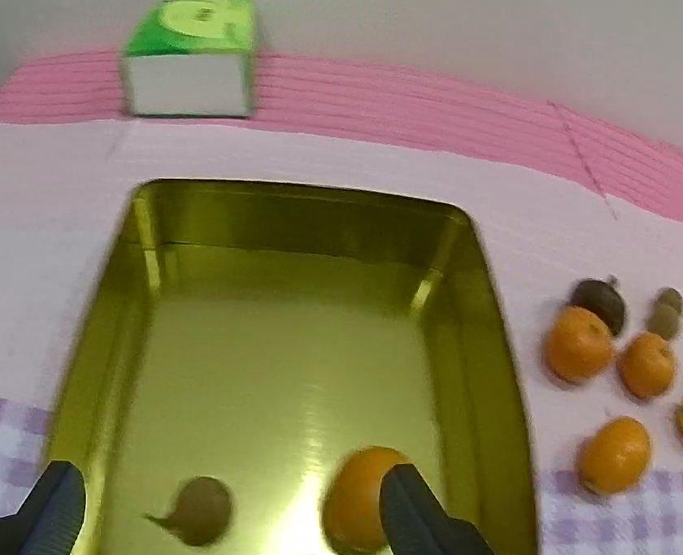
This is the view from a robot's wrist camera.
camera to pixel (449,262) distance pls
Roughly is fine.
approx. 0.27 metres

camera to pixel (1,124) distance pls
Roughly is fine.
approx. 0.34 metres

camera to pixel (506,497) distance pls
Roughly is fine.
approx. 0.18 metres

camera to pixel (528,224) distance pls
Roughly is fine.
approx. 0.34 metres

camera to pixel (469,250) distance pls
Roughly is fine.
approx. 0.25 metres

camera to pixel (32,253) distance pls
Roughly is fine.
approx. 0.25 metres

